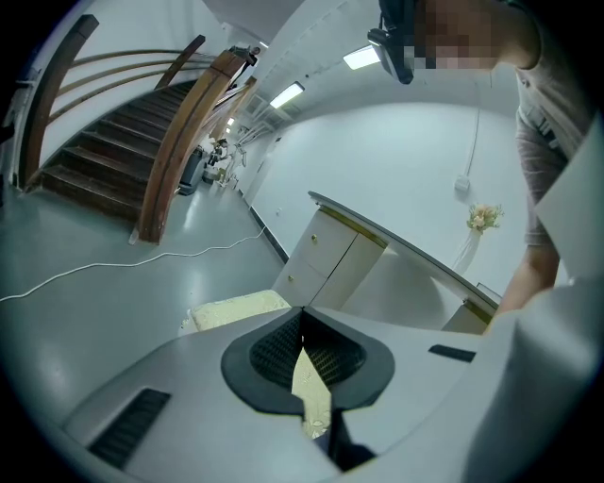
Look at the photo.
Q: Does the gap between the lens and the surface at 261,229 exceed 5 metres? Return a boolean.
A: false
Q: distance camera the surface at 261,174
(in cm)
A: 296 centimetres
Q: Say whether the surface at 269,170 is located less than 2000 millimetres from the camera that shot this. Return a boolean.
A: false
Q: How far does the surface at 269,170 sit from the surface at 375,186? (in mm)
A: 2327 millimetres
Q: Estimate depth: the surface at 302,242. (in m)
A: 0.65 metres
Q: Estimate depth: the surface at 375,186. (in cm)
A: 101 centimetres
